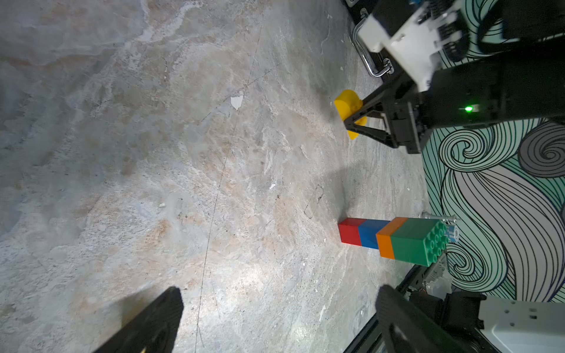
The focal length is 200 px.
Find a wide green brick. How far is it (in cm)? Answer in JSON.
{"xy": [418, 244], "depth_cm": 23.6}
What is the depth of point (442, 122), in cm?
20.6
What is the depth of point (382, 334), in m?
0.09
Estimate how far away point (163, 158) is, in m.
0.20
